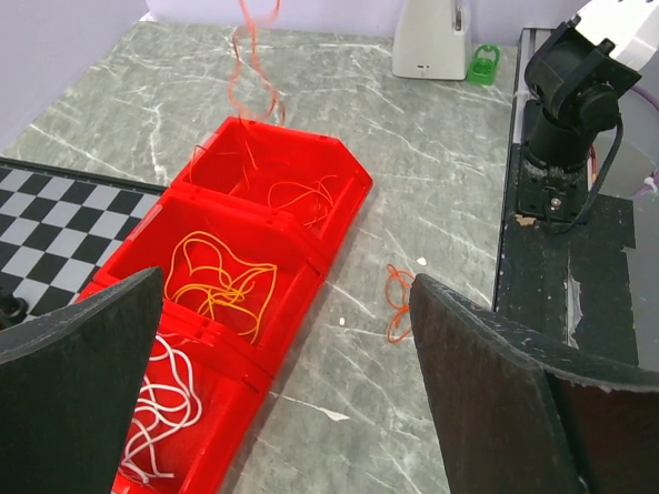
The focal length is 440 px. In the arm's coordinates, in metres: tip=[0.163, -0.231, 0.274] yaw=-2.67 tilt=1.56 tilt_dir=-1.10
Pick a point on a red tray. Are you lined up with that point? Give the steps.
Red tray: at (255, 163)
Going straight down, the gripper lands at: (336, 452)
Error right in the image ≈ -0.086 m
Error up in the image ≈ 0.318 m
Image right, in the arm's axes = (cos(yaw), sin(yaw)) = (cos(-2.67), sin(-2.67)) = (-0.891, -0.454)
Image up, in the arm's axes = (-sin(yaw), cos(yaw)) = (0.454, -0.891)
Move = error right × image right + error up × image up = -0.086 × (-0.891, -0.454) + 0.318 × (0.454, -0.891) = (0.221, -0.244) m
Target = tip + move = (0.163, -0.231) + (0.221, -0.244) = (0.384, -0.475) m
Length of the move = √(0.221² + (-0.244)²) = 0.329 m
Lined up (within 0.02 m)? 0.329 ≥ 0.02, so no
